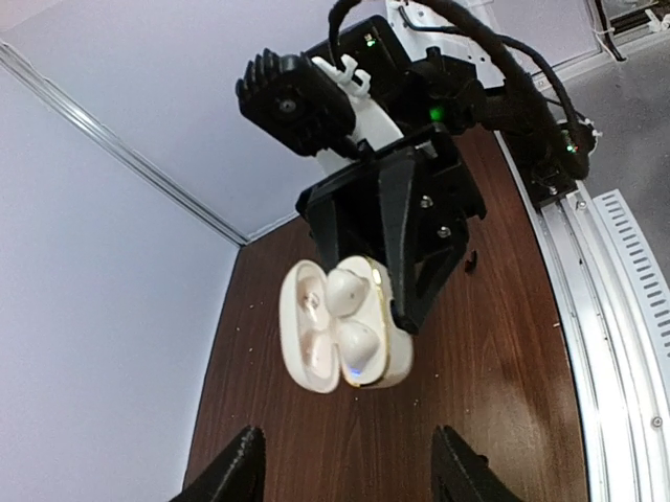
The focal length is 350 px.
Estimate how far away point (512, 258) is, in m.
0.413
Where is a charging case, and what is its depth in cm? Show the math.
Pixel: (319, 339)
Endpoints: (280, 330), (392, 319)
Span in the image = √((392 − 280)² + (330 − 319)²) = 113 px
Actual span ≈ 4.3 cm
Distance from the camera = focal length × actual span ÷ span in the image = 350 × 4.3 ÷ 113 = 13.3 cm
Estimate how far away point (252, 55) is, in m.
0.571
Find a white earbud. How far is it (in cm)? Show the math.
Pixel: (348, 288)
Endpoints: (333, 313), (353, 273)
Span in the image = √((353 − 333)² + (313 − 273)²) = 45 px
Actual span ≈ 1.7 cm
Distance from the camera = focal length × actual span ÷ span in the image = 350 × 1.7 ÷ 45 = 13.2 cm
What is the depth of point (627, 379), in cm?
25.2
